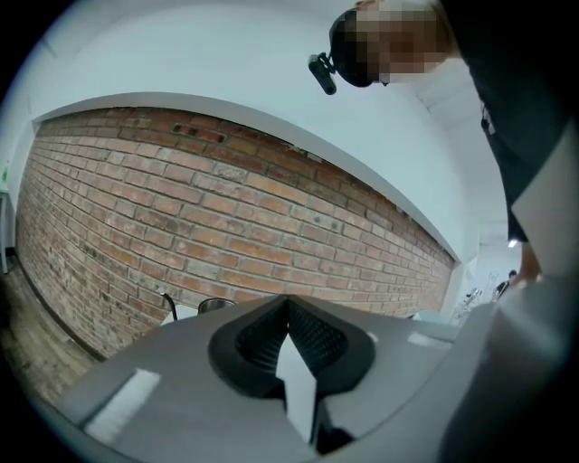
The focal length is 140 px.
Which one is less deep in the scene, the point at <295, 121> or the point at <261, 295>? the point at <295, 121>
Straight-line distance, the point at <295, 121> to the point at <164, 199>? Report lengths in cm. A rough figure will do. 49 centimetres
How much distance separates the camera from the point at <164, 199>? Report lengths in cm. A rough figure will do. 36 centimetres
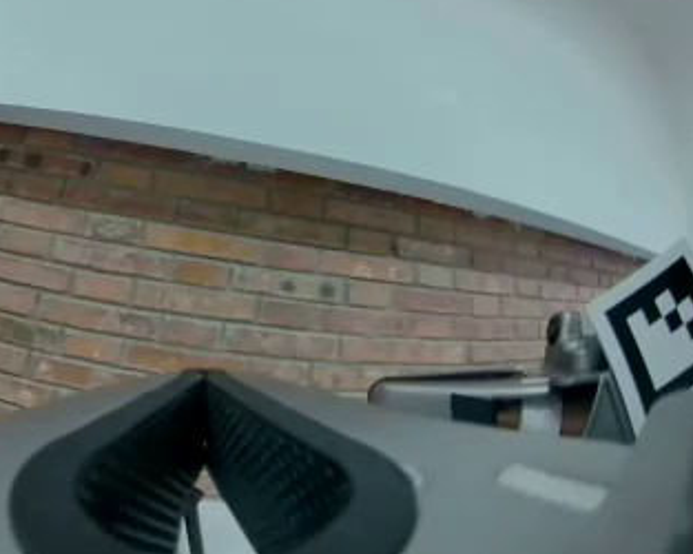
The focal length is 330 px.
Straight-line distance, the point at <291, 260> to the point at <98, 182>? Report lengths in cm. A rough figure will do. 41 centimetres
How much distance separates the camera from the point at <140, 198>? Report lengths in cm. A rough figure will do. 53 centimetres
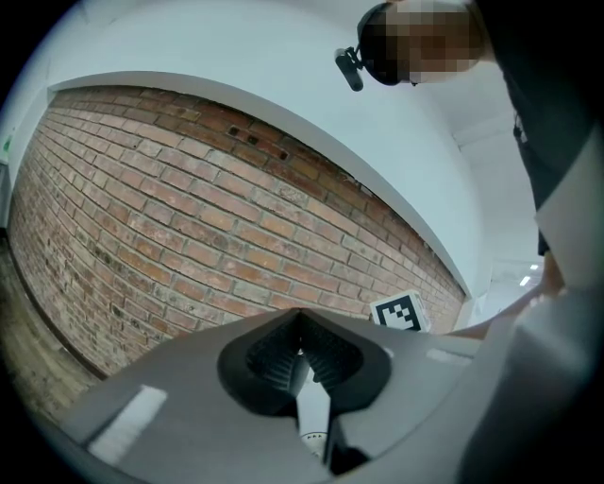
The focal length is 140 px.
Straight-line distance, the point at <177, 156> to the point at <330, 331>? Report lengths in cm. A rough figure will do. 57 centimetres
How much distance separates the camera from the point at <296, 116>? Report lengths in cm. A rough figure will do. 32 centimetres
